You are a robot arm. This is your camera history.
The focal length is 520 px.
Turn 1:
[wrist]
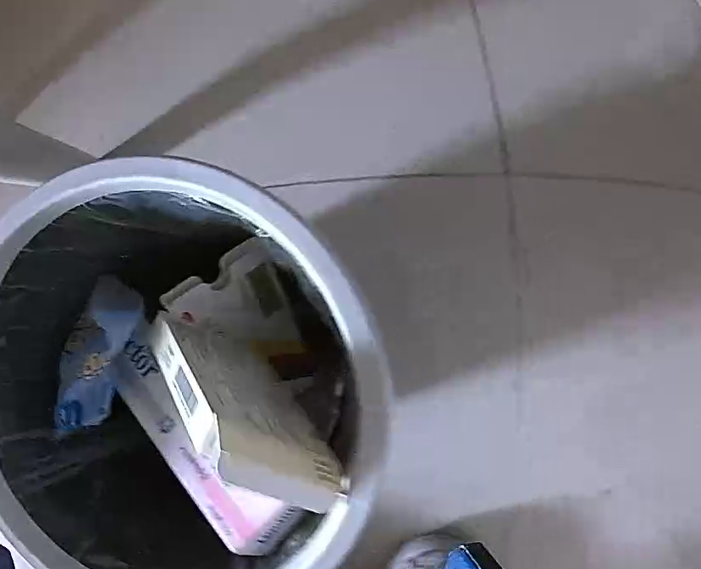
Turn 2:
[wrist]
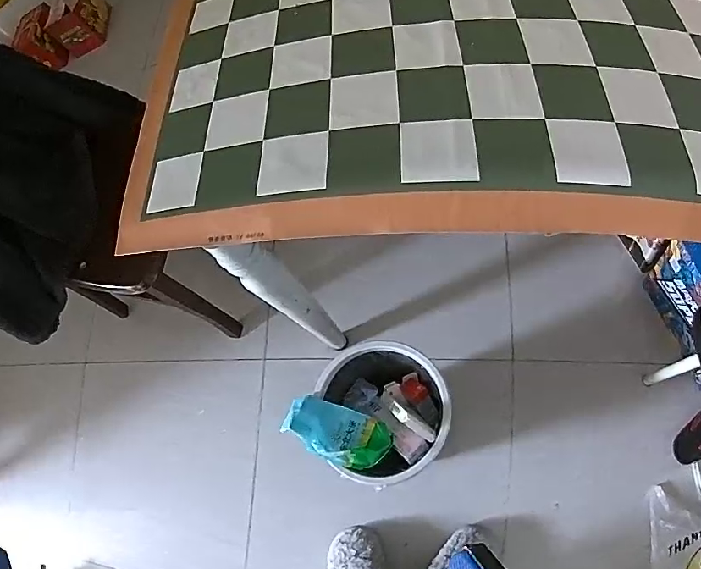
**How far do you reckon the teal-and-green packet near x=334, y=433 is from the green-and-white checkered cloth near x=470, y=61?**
~61.0 centimeters.

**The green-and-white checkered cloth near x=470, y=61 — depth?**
~51.7 centimeters.

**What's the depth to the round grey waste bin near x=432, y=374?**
~86.7 centimeters.

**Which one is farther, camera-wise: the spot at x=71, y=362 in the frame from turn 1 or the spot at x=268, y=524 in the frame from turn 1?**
The spot at x=71, y=362 in the frame from turn 1.

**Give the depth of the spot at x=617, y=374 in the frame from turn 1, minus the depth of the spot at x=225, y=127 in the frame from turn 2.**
-11.9 centimeters.

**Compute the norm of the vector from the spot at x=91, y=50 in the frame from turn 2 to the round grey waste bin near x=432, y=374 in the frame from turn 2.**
~207.9 centimeters.

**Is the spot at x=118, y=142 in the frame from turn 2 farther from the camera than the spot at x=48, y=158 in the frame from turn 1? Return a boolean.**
True

